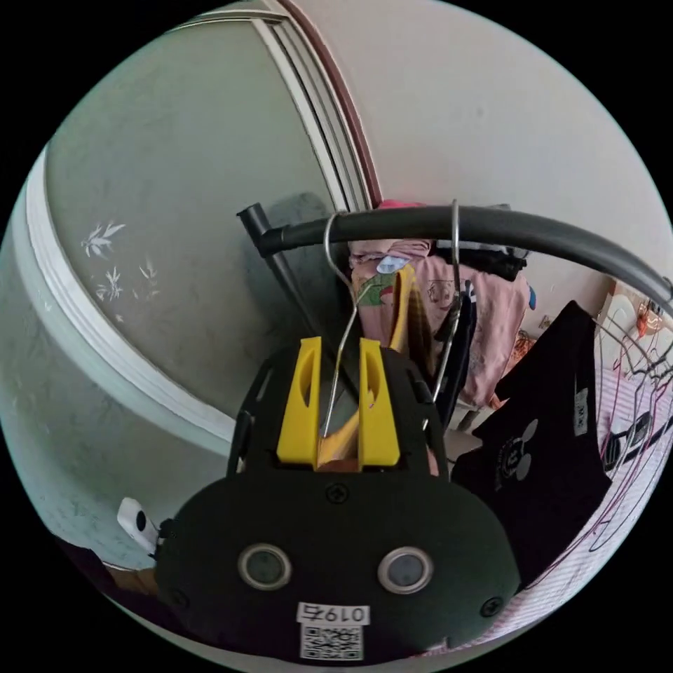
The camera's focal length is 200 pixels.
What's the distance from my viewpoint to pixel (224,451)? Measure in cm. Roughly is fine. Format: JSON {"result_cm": 47}
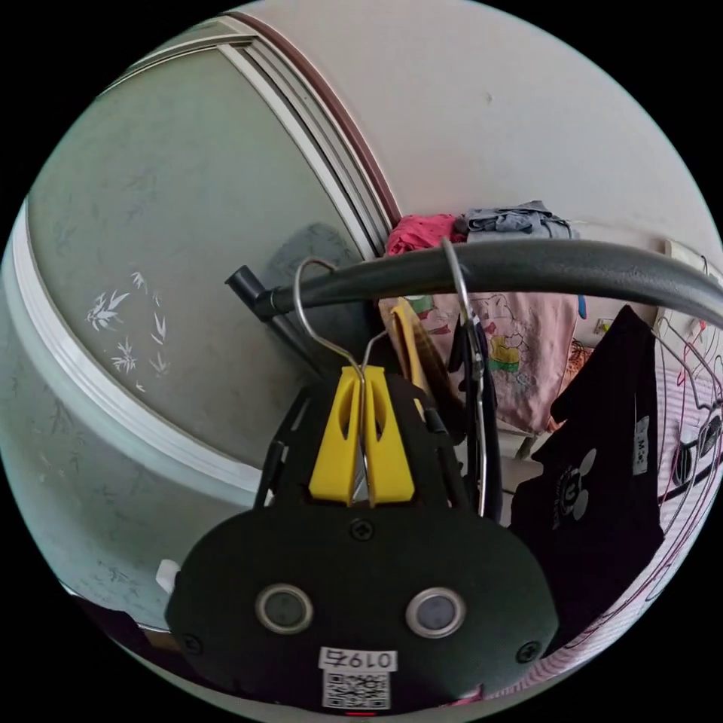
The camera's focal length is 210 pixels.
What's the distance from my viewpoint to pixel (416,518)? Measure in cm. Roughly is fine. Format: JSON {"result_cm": 5}
